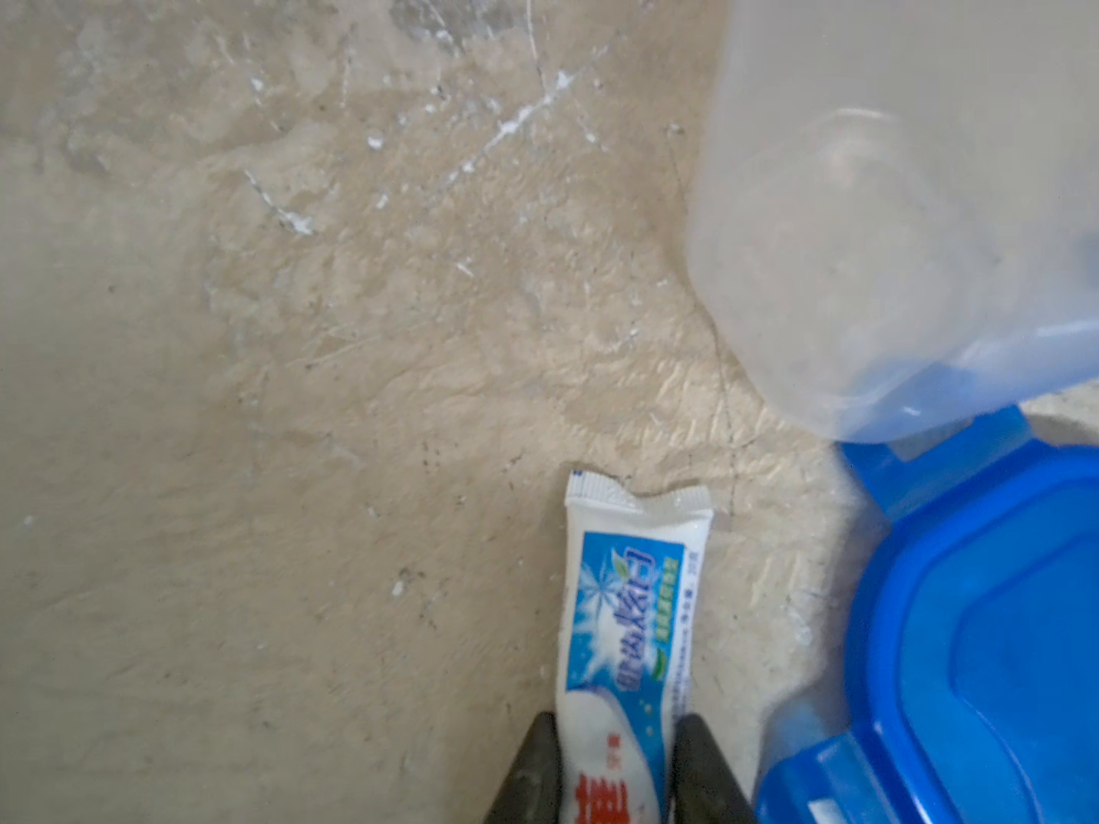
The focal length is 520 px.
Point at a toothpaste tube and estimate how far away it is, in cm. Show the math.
Pixel: (638, 542)
Edge pixels: (557, 693), (685, 710)
Span in pixels = √((685 - 557)² + (710 - 693)²) = 129 px
Actual span ≈ 2.0 cm
Distance from the camera = focal length × actual span / span in pixels = 520 × 2.0 / 129 = 8.1 cm
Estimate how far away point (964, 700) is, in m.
0.09
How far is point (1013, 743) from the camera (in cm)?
8.9
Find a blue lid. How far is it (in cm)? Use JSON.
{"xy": [1098, 688], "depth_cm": 8.9}
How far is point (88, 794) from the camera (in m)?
0.09
